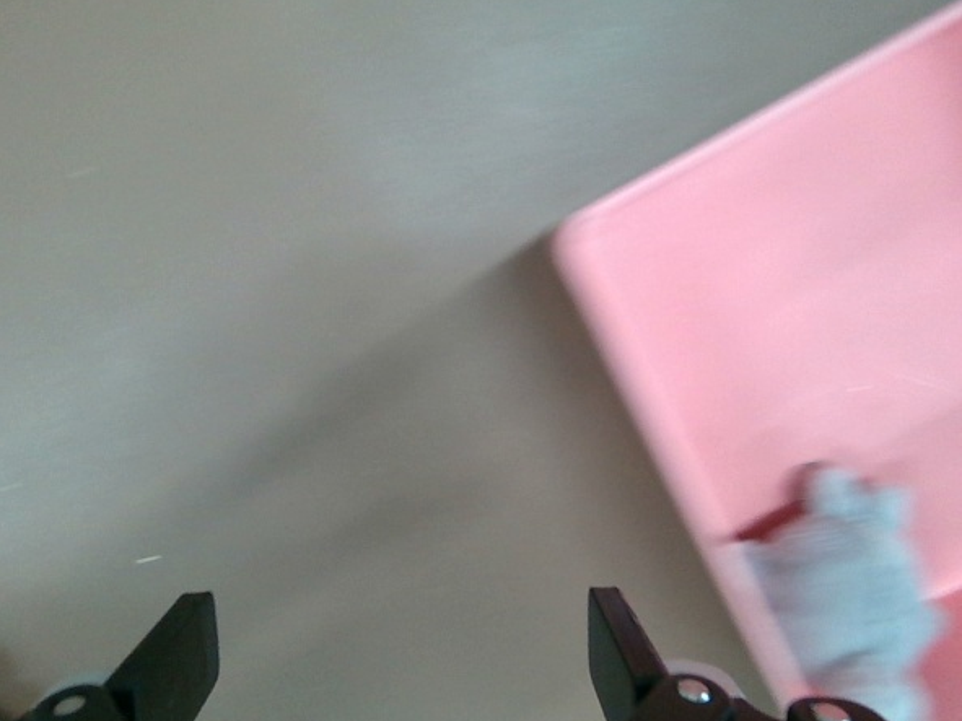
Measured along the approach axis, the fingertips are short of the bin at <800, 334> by 0.18 meters.
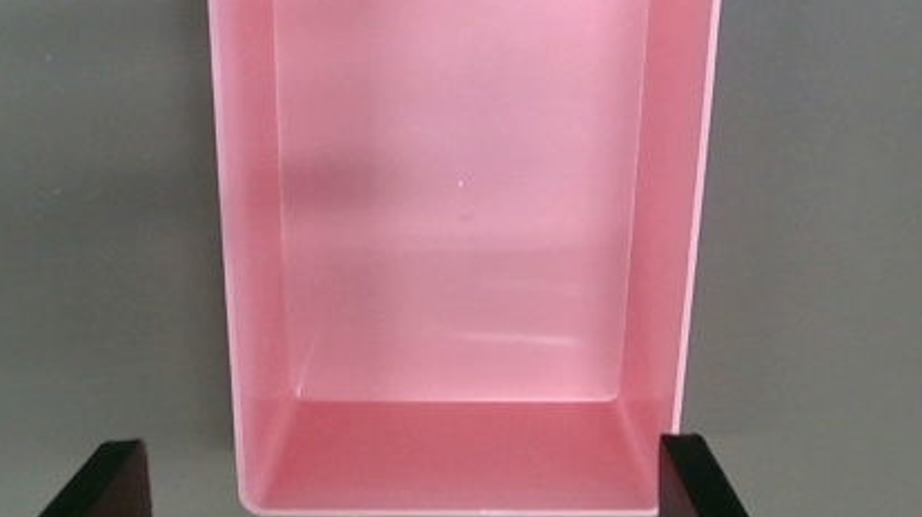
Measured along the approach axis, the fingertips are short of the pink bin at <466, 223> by 0.37 meters.
